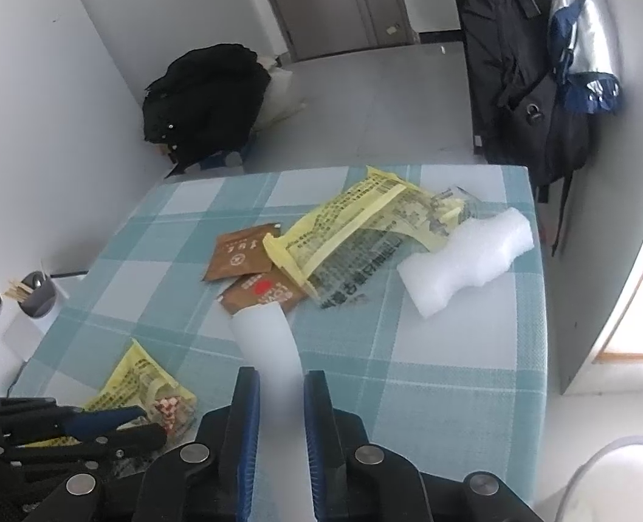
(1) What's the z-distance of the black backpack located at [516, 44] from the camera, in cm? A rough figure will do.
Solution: Depth: 35 cm.
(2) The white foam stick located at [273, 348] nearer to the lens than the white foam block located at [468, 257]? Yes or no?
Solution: yes
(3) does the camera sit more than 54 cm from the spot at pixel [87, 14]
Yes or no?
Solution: yes
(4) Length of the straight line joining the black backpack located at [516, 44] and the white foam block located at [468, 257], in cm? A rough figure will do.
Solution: Estimated: 32 cm.
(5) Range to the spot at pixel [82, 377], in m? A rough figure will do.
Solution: Close to 0.27 m.
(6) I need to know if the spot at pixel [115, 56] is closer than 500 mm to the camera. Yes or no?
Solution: no
